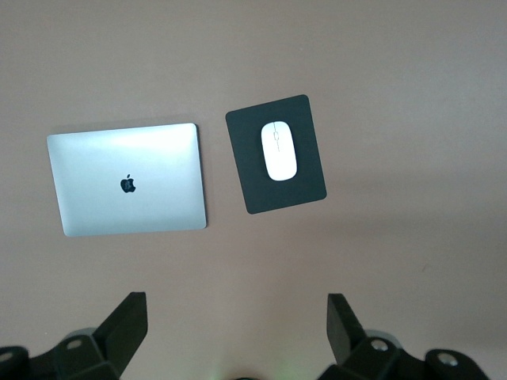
### If the image is split into two equal columns numbered 0 and 1 from the right, which holds the laptop, column 1 or column 0?
column 1

### Which would be the incorrect pick if the instruction was 'take the one on the right in this view', the laptop or the white mouse?
the laptop

### If someone wrote a minus sign in front of their answer for the length of the laptop minus the length of the white mouse, did they err?
yes

